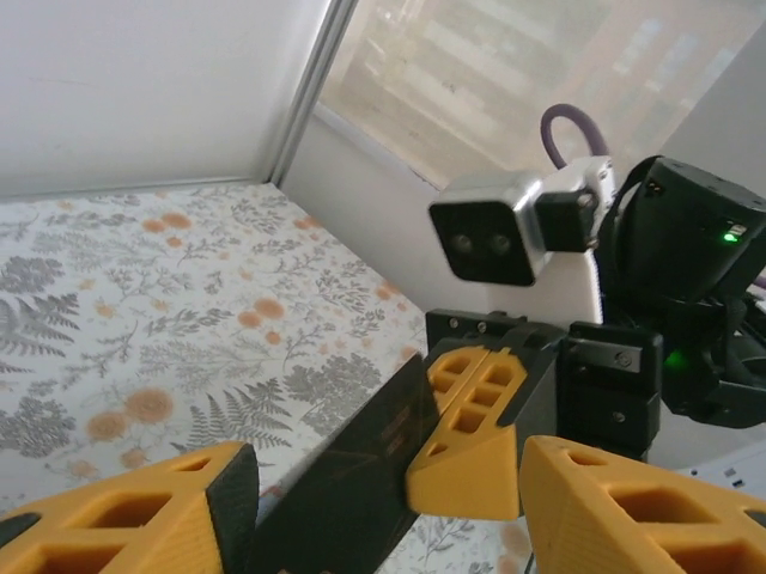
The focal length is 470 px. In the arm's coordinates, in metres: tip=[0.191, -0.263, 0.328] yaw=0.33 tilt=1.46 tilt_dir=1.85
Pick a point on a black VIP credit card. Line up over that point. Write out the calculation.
Black VIP credit card: at (341, 519)
Where the gripper would land: (311, 564)
Gap right in the picture ≈ 0.007 m
Gap up in the picture ≈ 0.014 m
Picture right, in the arm's axes = (cos(yaw), sin(yaw)) = (cos(0.33), sin(0.33)) = (0.946, 0.324)
Picture up, in the arm's axes = (-sin(yaw), cos(yaw)) = (-0.324, 0.946)
Move = gap right × picture right + gap up × picture up = 0.007 × (0.946, 0.324) + 0.014 × (-0.324, 0.946) = (0.002, 0.016) m
Target = tip + move = (0.191, -0.263) + (0.002, 0.016) = (0.193, -0.247) m
Distance to move = √(0.002² + 0.016²) = 0.016 m
Lined up to begin with (within 0.02 m)? 0.016 < 0.02, so yes
